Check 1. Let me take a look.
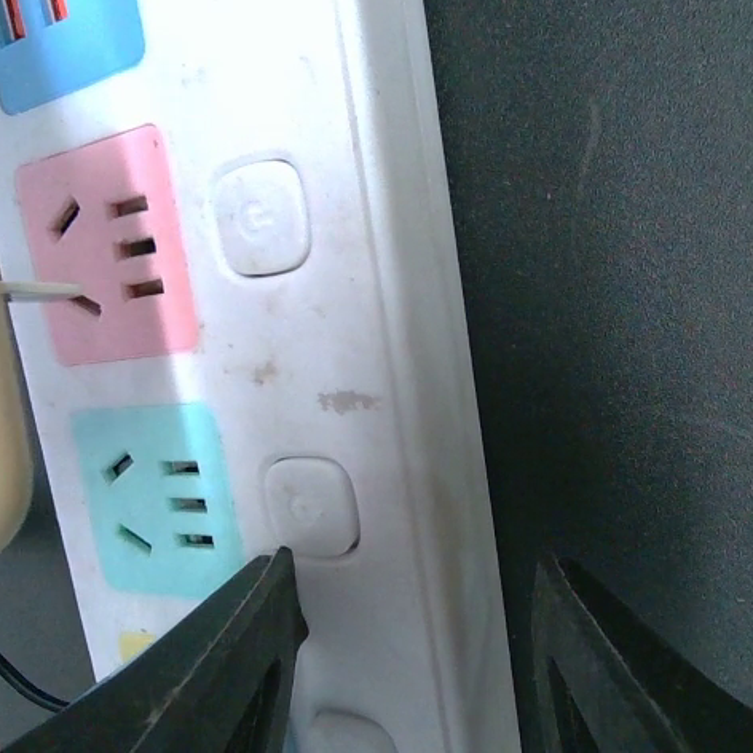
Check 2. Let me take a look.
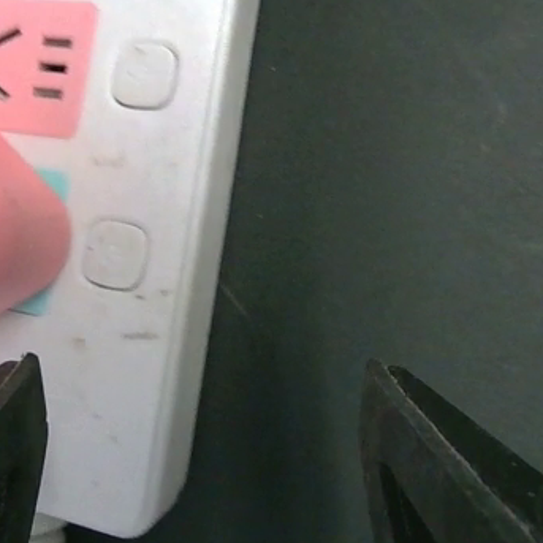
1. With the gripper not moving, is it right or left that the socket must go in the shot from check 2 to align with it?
right
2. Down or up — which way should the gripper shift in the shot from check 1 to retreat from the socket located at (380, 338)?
down
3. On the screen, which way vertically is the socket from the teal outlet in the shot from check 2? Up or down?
up
